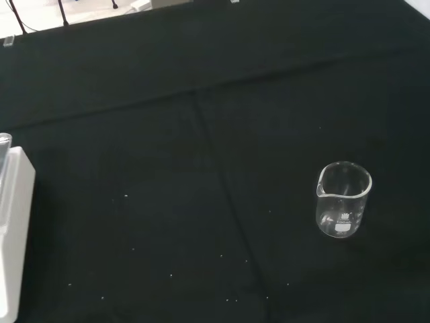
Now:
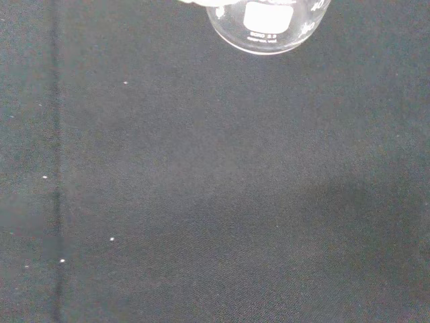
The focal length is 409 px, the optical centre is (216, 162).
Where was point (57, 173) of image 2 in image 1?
[251, 258]
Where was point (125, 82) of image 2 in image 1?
[269, 210]
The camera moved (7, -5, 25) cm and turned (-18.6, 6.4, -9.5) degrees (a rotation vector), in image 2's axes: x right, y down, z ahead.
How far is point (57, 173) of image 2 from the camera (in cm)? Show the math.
In image 1: (251, 258)
Lens distortion: small
Without the rotation = (251, 258) rotated by (18.6, -6.4, 9.5) degrees = (200, 124)
Disparity in x = 200 - 57 = 143 px
Pixels from centre = 200 - 216 = -16 px
Depth = (focal length × move right - pixels from centre × move ahead) / disparity = (409 × 7 - (-16) × 25) / 143 = (2863 - (-400)) / 143 = 3263 / 143 = 22.8 cm
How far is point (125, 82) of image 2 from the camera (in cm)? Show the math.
In image 1: (269, 210)
Lens distortion: small
Without the rotation = (269, 210) rotated by (18.6, -6.4, 9.5) degrees = (226, 81)
Disparity in x = 226 - 125 = 101 px
Pixels from centre = 226 - 216 = 10 px
Depth = (focal length × move right - pixels from centre × move ahead) / disparity = (409 × 7 - 10 × 25) / 101 = (2863 - 250) / 101 = 2613 / 101 = 25.9 cm
